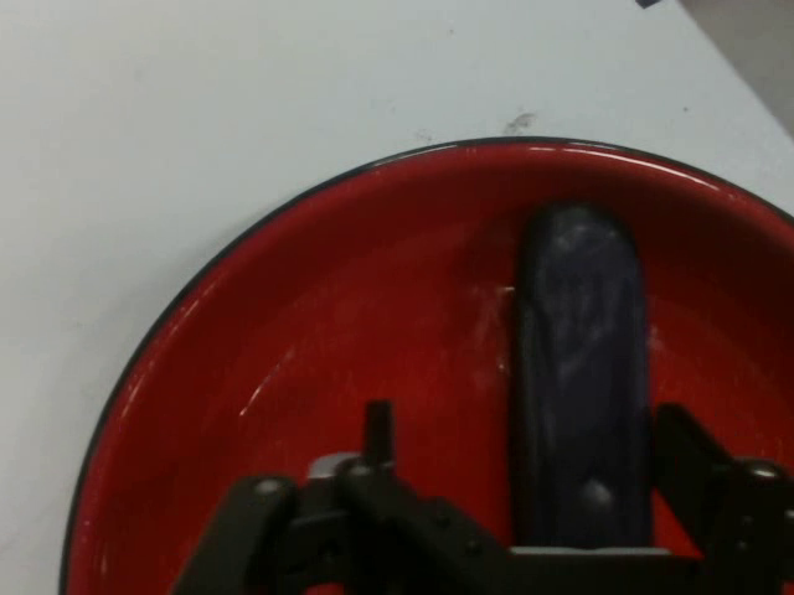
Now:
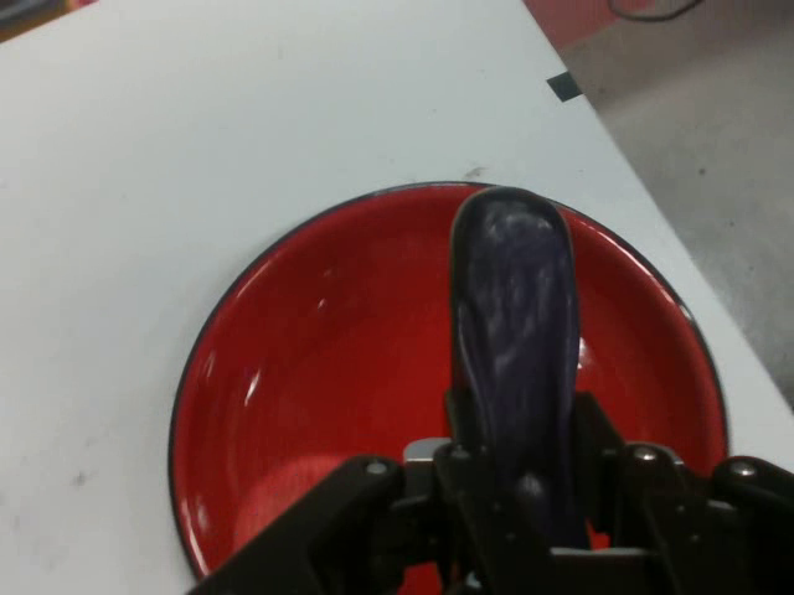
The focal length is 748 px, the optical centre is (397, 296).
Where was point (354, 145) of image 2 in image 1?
[333, 92]
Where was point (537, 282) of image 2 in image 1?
moved
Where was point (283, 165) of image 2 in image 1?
[229, 128]
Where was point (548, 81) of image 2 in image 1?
out of view
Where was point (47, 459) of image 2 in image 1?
out of view
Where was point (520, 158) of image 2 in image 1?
[587, 95]
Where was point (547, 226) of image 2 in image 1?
moved
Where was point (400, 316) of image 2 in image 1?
[426, 351]
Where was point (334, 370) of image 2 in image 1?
[330, 442]
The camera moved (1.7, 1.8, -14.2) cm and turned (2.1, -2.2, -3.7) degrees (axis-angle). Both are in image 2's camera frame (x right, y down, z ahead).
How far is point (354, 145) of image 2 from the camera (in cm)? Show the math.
Same point in image 1: (333, 92)
Lens distortion: small
With the camera's turn undone = (333, 92) rotated by (-2.1, 2.2, 3.7) degrees = (375, 119)
Parallax in y = 119 − 145 = -26 px
Pixels from centre = 119 − 296 = -177 px
Depth = (focal length × move down − pixels from centre × move ahead) ÷ parallax = (748 × 1.8 − (-177) × (-14.2)) ÷ (-26) = (1346.4 − 2513.4) ÷ (-26) = -1167 ÷ (-26) = 44.9 cm
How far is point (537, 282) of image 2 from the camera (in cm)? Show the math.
Same point in image 1: it moved, so can't triangulate
Depth ≈ 17.7 cm
